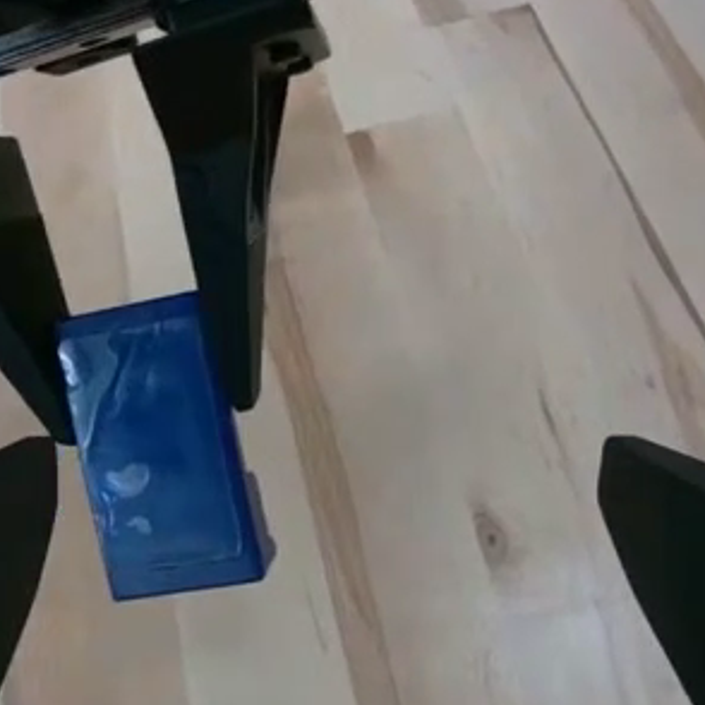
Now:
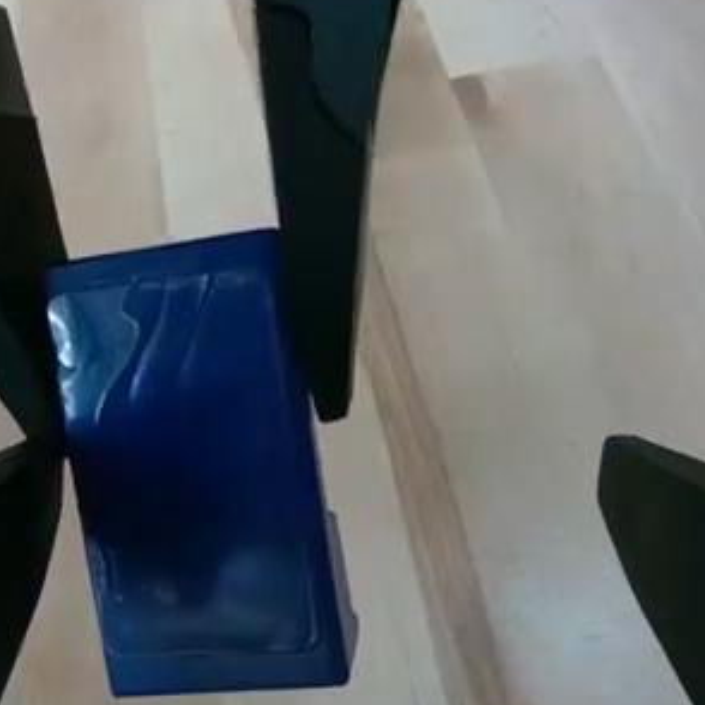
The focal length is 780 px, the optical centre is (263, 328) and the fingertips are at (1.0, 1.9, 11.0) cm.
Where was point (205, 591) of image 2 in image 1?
[169, 525]
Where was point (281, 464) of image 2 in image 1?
[213, 442]
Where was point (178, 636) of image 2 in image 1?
[154, 555]
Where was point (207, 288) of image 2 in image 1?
[160, 331]
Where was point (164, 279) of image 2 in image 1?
[133, 326]
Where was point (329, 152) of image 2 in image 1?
[225, 249]
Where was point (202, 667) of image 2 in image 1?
[171, 576]
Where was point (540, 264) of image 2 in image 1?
[409, 280]
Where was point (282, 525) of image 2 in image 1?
[216, 482]
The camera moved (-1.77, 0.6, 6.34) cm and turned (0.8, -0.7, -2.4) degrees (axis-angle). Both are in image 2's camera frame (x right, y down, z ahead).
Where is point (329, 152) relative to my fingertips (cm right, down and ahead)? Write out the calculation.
Match in image 1: (225, 249)
Lens distortion: small
Without the rotation = (225, 249) rotated by (-0.8, 0.7, 2.4) degrees = (238, 259)
Disparity in y = 259 - 152 = 107 px
Pixels from centre = 259 - 328 = -69 px
Depth = (focal length * move down - pixels from centre * move ahead) / disparity = (780 * 0.6 - (-69) * 6.34) / 107 = (468 - (-437.46)) / 107 = 905.46 / 107 = 8.5 cm
Right of the camera = (x - centre x) * depth / focal length = (329 - 263) * 8.5 / 780 = 0.7 cm
Down from the camera = (y - centre y) * depth / focal length = (152 - 328) * 8.5 / 780 = -1.9 cm
Offset = (right, down, depth) - fingertips = (0.7, -1.9, 8.5) - (1.0, 1.9, 11.0) = (-0.3, -3.8, -2.5) cm
Would closing now pinch that exact spot? no
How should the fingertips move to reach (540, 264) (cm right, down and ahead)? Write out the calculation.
Match in image 1: (409, 280)
Lens distortion: small
Without the rotation = (409, 280) rotated by (-0.8, 0.7, 2.4) degrees = (420, 297)
Disparity in x = 420 - 540 = -120 px
Pixels from centre = 420 - 263 = 157 px
Depth = (focal length * move right - pixels from centre * move ahead) / disparity = (780 * (-1.77) - 157 * 6.34) / (-120) = (-1380.6 - 995.38) / (-120) = -2375.98 / (-120) = 19.8 cm
Right of the camera = (x - centre x) * depth / focal length = (540 - 263) * 19.8 / 780 = 7.0 cm
Down from the camera = (y - centre y) * depth / focal length = (264 - 328) * 19.8 / 780 = -1.6 cm
Offset = (right, down, depth) - fingertips = (7.0, -1.6, 19.8) - (1.0, 1.9, 11.0) = (6.0, -3.5, 8.8) cm
Would closing now pinch that exact spot? no
